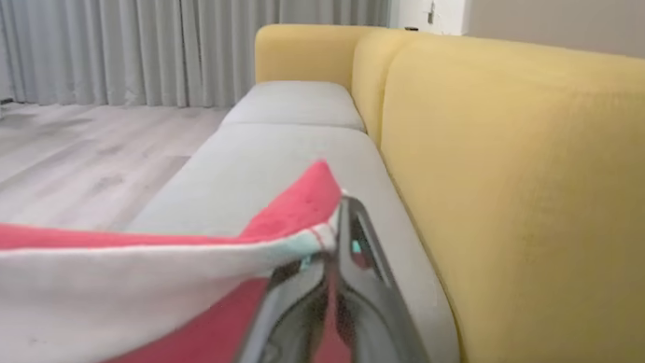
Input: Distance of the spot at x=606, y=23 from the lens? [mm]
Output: Estimated at 872 mm.
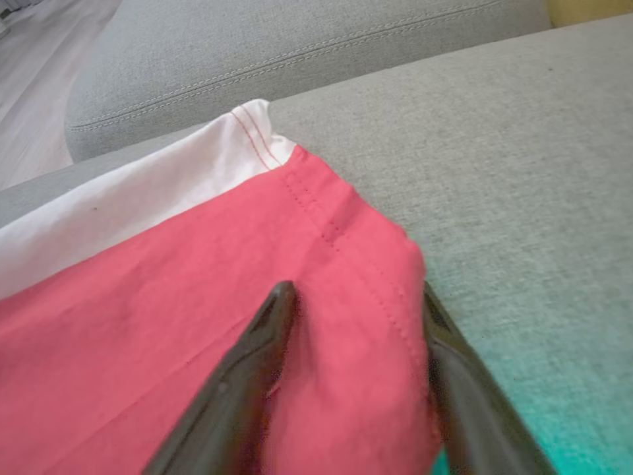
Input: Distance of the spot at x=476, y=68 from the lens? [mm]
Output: Estimated at 154 mm.
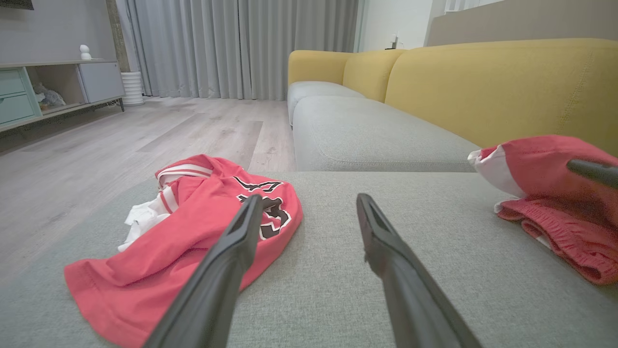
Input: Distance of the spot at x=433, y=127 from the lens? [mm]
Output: Estimated at 901 mm.
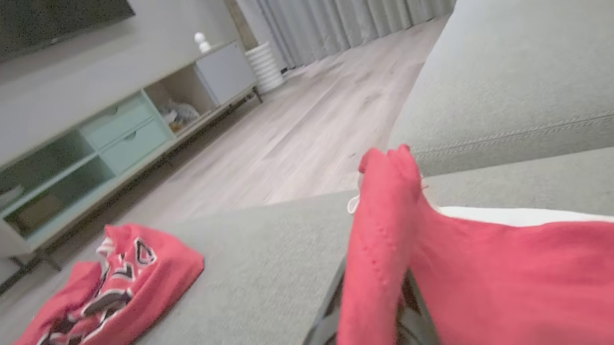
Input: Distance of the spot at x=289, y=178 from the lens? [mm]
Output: Estimated at 1556 mm.
